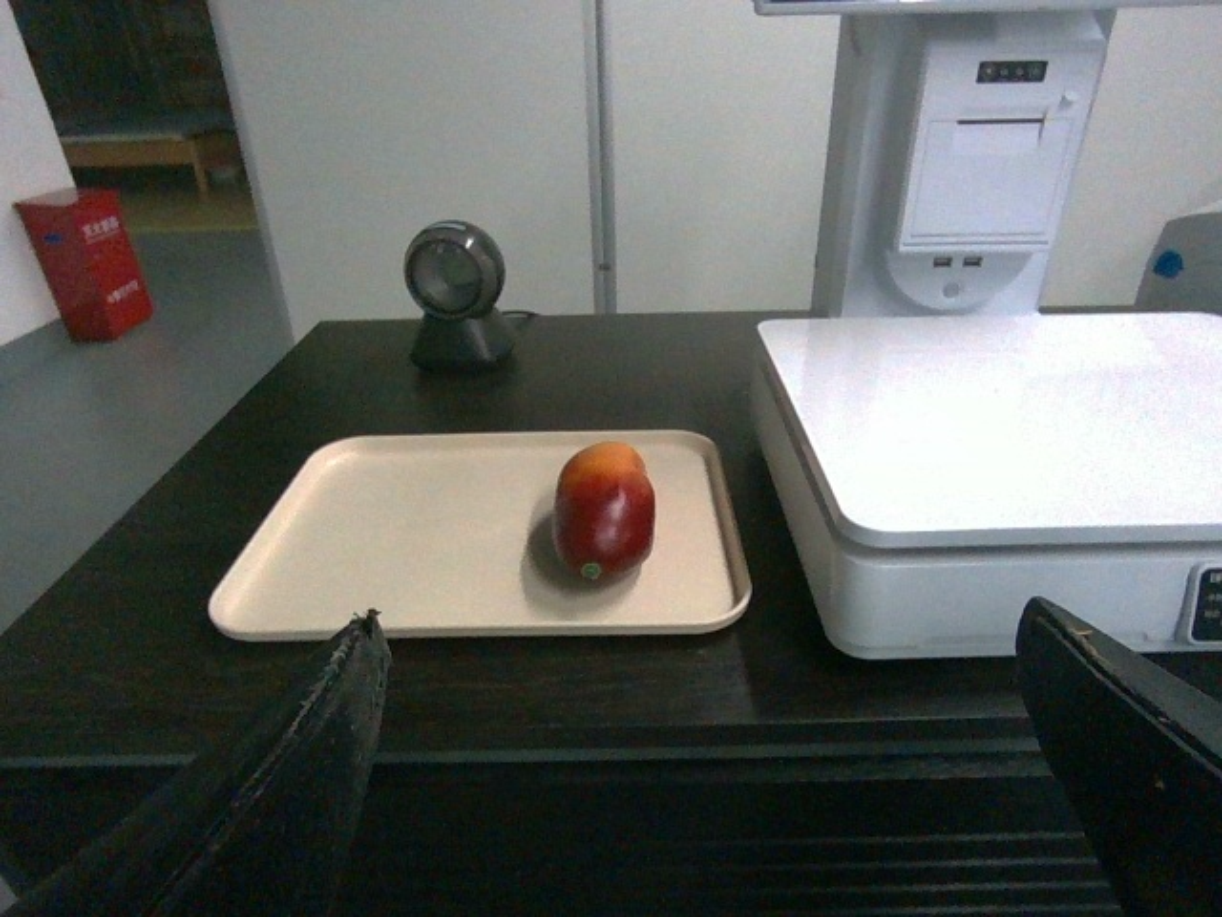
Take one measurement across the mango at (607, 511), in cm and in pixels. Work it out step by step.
Physical size ≈ 5.8 cm
Edge pixels: (554, 511), (655, 511)
Size in the image = 655 - 554 = 101 px
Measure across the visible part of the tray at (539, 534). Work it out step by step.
Physical size ≈ 30.5 cm
Edge pixels: (251, 539), (738, 531)
Size in the image = sqrt((738 - 251)^2 + (539 - 531)^2) = 487 px
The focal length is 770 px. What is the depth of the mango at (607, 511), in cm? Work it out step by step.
Depth = focal length * physical size / size in the image = 770 * 5.8 / 101 = 44.2 cm
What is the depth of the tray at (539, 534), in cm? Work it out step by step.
Depth = focal length * physical size / size in the image = 770 * 30.5 / 487 = 48.2 cm
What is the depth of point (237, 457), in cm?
60.1
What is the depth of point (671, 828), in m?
0.381
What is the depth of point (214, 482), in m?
0.568
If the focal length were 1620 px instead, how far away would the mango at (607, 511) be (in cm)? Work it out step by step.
Depth = focal length * physical size / size in the image = 1620 * 5.8 / 101 = 93.0 cm
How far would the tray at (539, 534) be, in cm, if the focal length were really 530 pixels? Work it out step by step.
Depth = focal length * physical size / size in the image = 530 * 30.5 / 487 = 33.2 cm
